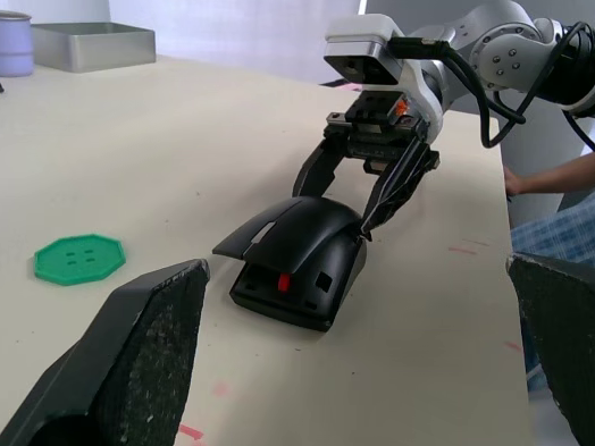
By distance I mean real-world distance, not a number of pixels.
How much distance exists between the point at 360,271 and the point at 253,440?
0.138m

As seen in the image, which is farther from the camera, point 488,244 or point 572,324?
point 488,244

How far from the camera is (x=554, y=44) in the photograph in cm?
31.8

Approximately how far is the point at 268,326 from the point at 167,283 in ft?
0.516

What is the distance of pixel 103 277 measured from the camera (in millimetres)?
250

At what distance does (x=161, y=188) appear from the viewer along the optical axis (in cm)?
36.6

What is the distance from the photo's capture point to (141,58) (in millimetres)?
786

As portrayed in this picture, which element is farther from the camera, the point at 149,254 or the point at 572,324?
the point at 149,254

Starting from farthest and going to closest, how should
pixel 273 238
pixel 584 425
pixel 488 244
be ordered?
pixel 488 244 > pixel 273 238 > pixel 584 425

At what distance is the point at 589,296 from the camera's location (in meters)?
0.072

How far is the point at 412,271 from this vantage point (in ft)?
0.962

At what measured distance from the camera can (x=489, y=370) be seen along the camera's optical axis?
0.218m

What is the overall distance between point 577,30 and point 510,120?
8.3 cm

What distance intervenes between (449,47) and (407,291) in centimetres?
14.9

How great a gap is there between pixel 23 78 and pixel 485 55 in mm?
646

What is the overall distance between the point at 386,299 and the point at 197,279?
0.610ft

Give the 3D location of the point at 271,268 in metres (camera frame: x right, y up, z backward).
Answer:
(-0.014, -0.024, -0.241)

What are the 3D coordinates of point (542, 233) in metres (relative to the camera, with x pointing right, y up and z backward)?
(0.472, -0.020, -0.840)

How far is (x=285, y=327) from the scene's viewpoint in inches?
9.14

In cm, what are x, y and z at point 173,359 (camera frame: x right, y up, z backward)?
(-2.2, -2.4, -8.0)

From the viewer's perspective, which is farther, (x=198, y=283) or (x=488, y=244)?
(x=488, y=244)

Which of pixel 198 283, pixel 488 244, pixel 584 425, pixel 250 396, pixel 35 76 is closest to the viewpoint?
pixel 584 425

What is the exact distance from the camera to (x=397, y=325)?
243 millimetres
